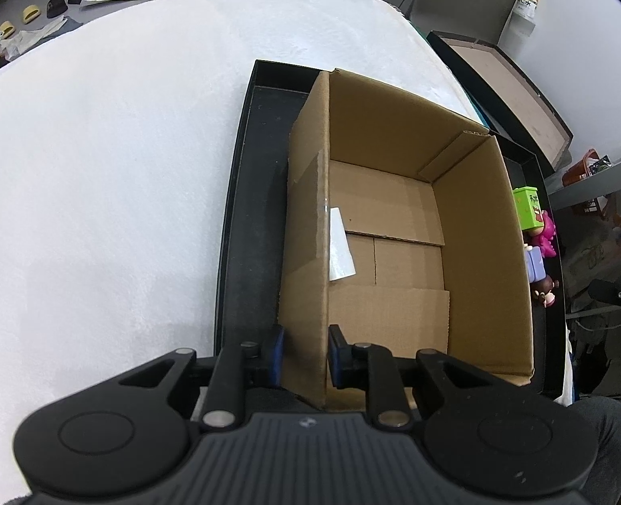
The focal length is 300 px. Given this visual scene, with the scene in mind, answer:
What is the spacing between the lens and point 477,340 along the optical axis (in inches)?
8.24

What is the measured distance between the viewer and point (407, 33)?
401 millimetres

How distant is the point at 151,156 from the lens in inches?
9.15

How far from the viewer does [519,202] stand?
0.992 feet

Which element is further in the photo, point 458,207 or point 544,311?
point 544,311

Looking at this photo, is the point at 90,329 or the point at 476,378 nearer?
the point at 476,378

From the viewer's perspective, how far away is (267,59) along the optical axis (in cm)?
30.2

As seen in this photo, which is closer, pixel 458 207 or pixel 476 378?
pixel 476 378

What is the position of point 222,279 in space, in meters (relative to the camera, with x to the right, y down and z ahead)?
(-0.062, 0.019, 0.204)

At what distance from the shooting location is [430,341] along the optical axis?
24.2 cm

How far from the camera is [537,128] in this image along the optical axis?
1.703 ft

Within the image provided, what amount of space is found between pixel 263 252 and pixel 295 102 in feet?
0.57

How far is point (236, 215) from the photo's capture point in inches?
9.43

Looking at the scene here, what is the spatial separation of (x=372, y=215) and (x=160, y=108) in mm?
234

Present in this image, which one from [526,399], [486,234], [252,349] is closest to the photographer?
[526,399]

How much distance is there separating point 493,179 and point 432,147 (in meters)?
0.06

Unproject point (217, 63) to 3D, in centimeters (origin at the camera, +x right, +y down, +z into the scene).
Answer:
(-10.5, -21.7, 28.1)

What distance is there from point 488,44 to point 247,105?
82.8 cm

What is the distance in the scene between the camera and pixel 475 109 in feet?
1.31

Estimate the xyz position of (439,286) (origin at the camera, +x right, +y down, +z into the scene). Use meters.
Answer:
(0.123, 0.031, 0.265)

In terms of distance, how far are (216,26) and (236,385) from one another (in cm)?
41.7

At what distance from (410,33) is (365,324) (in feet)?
1.64

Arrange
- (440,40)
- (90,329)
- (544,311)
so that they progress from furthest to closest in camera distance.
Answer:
1. (440,40)
2. (544,311)
3. (90,329)
